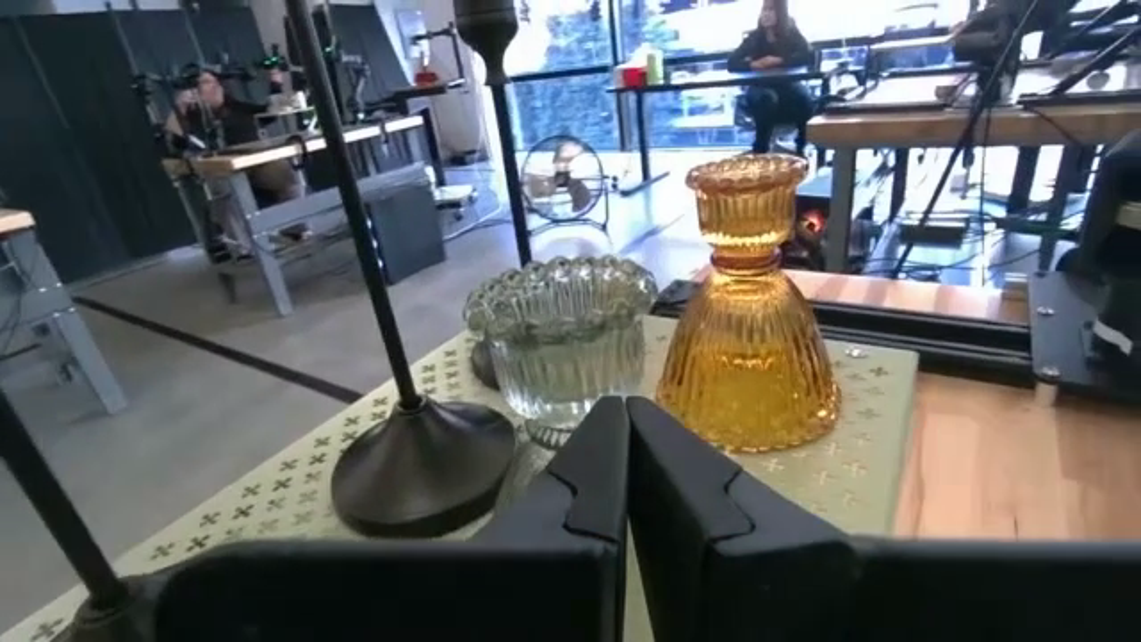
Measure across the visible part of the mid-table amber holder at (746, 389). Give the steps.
Real size ≈ 10.3 cm
Opposite edges: (715, 163), (756, 451)
Apparent size = √((756 - 715)² + (451 - 163)²) = 291 px
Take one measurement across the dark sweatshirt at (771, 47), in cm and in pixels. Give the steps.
Real size ≈ 41.1 cm
Opposite edges: (735, 51), (808, 45)
Apparent size = √((808 - 735)² + (51 - 45)²) = 73 px
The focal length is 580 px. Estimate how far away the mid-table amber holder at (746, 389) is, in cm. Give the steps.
Depth = focal length · real size / apparent size = 580 · 10.3 / 291 = 20.5 cm
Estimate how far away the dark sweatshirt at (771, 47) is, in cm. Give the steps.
Depth = focal length · real size / apparent size = 580 · 41.1 / 73 = 326.5 cm
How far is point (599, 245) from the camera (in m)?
3.51
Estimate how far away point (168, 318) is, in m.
3.44
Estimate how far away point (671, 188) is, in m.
4.34
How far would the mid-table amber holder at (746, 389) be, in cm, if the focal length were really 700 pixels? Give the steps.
Depth = focal length · real size / apparent size = 700 · 10.3 / 291 = 24.8 cm
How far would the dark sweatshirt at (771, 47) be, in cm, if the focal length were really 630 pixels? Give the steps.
Depth = focal length · real size / apparent size = 630 · 41.1 / 73 = 354.7 cm
